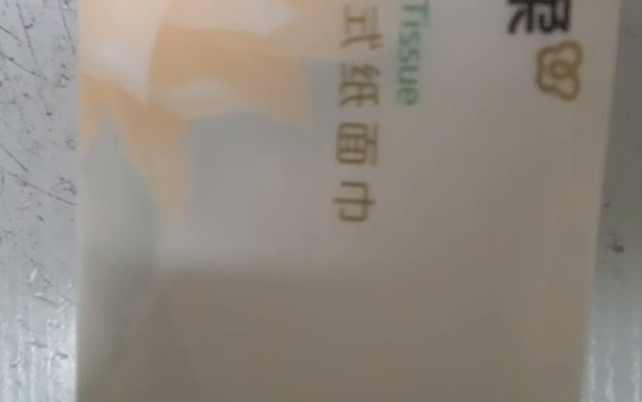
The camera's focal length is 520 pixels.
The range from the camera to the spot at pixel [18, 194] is 141 mm.
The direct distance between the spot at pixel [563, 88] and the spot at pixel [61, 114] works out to 123 mm.
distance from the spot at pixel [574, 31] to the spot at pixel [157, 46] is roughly 63 mm
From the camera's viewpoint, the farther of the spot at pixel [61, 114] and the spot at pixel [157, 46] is the spot at pixel [61, 114].
